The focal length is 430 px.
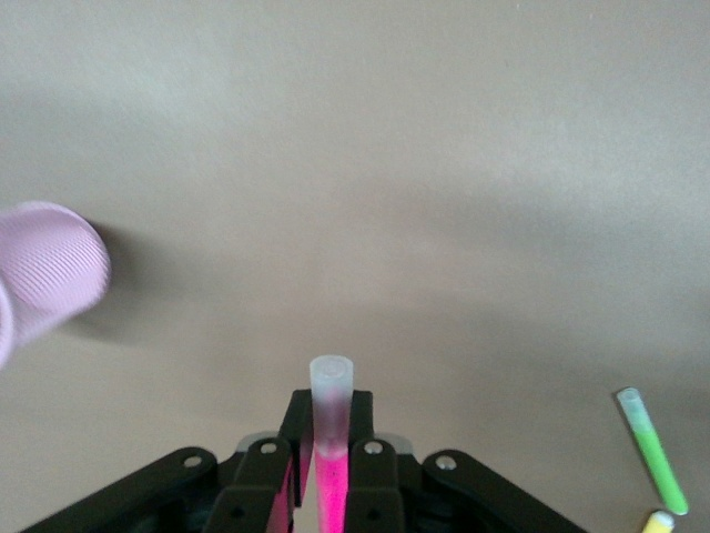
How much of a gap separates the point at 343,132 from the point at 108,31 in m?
0.159

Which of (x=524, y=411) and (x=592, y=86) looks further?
(x=524, y=411)

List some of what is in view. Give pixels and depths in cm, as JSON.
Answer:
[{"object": "marker", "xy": [331, 383], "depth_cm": 15.0}, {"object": "pink cup", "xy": [50, 278], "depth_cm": 25.6}]

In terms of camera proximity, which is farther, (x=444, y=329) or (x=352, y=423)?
(x=444, y=329)

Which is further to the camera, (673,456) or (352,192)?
(673,456)

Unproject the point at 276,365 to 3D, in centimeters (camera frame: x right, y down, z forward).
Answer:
(-6.3, 7.4, 33.4)

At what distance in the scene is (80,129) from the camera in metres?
0.284

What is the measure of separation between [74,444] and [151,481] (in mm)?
325

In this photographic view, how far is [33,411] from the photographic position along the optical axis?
34.4 cm

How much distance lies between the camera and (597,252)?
0.311 m

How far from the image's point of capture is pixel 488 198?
0.981ft

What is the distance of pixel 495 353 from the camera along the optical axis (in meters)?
0.333

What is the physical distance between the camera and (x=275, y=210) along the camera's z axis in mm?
300

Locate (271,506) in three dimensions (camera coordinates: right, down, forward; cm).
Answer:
(-1.8, 4.9, 8.9)

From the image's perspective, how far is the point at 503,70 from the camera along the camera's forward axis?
0.905 feet

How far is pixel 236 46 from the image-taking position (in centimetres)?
27.1

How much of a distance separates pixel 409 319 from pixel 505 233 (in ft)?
0.305

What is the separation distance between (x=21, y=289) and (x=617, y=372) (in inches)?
16.11
